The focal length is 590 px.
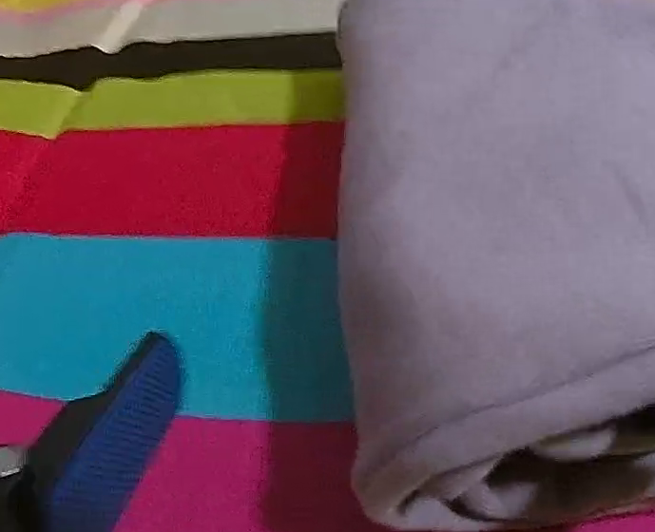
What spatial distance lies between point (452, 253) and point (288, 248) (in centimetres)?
7.7

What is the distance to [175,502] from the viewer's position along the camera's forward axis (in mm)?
129

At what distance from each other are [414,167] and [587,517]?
0.296 ft

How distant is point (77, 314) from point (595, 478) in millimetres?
147

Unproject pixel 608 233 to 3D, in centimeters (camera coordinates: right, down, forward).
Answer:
(5.9, -0.6, 11.4)

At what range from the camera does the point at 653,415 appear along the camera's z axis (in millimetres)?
98

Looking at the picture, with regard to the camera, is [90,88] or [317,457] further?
[90,88]

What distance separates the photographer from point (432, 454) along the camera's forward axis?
95 mm

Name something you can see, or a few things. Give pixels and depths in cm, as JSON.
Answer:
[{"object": "pants", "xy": [608, 171], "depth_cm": 12.7}]

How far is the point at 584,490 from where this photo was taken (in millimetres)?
110

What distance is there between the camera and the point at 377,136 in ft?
0.489

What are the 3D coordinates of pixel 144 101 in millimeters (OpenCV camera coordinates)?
(-85, -72, 254)

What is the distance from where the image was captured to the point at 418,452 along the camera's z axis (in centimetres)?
9.6

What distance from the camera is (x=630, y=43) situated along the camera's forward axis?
17.4 centimetres

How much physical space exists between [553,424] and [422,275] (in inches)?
1.51

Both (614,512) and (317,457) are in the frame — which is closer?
(614,512)

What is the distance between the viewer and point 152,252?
0.613 feet
